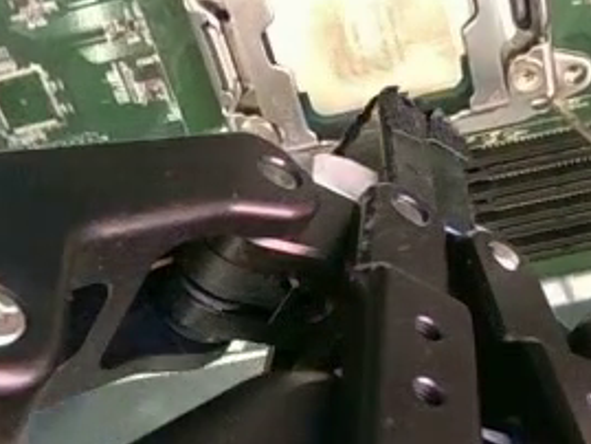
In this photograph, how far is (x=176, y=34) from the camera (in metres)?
0.216

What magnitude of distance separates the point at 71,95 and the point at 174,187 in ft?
0.453

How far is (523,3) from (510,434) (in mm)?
134

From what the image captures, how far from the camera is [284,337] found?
0.113 metres

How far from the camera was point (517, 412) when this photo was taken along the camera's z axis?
9.6 cm

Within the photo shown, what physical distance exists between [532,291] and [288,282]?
0.034 metres

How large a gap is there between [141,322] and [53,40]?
0.133m

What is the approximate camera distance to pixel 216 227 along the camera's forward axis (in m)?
0.102

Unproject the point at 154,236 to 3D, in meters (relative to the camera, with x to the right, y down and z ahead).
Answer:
(-0.015, 0.001, 0.095)

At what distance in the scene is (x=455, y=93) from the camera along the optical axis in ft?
0.706

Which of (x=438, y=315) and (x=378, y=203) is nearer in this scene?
(x=438, y=315)

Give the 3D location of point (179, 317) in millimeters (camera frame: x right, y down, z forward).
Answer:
(-14, 12, 108)

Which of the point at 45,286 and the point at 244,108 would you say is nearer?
the point at 45,286

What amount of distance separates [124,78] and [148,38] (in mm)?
13

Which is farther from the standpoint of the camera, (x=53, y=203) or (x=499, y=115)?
(x=499, y=115)

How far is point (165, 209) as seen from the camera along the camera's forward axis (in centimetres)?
9.5

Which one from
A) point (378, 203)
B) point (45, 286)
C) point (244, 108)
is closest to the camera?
point (45, 286)

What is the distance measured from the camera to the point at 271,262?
0.361 ft

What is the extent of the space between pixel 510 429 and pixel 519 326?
0.015 m

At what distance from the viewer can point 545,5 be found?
20.2cm

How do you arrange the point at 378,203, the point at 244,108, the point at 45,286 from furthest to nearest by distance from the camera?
the point at 244,108
the point at 378,203
the point at 45,286

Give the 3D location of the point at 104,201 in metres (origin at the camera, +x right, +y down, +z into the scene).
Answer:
(-0.020, -0.002, 0.091)

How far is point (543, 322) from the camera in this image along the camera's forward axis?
11.1 cm
